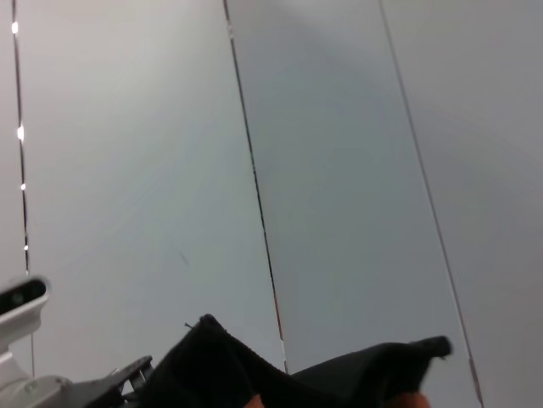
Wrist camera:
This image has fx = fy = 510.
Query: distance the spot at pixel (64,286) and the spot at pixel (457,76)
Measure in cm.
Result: The vector from the spot at pixel (64,286) to the spot at pixel (457,76) has a length of 62.9 centimeters.
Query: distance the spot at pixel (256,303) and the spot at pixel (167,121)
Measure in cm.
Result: The vector from the spot at pixel (256,303) to the spot at pixel (167,121) has a length of 36.7 centimeters.
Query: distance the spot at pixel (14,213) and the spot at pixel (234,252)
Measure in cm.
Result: The vector from the spot at pixel (14,213) to the spot at pixel (234,252) has a length of 36.1 centimeters.
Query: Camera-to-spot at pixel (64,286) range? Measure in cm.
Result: The range from the camera to the spot at pixel (64,286) is 78.9 centimeters.
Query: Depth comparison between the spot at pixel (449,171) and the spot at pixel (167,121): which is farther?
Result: Given the spot at pixel (449,171) and the spot at pixel (167,121), the farther one from the lens is the spot at pixel (167,121).
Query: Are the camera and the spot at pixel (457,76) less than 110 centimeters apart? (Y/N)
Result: Y.
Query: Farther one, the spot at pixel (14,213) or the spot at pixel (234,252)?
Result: Of the spot at pixel (14,213) and the spot at pixel (234,252), the camera is farther from the spot at pixel (234,252).
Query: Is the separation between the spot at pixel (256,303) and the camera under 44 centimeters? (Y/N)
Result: N.
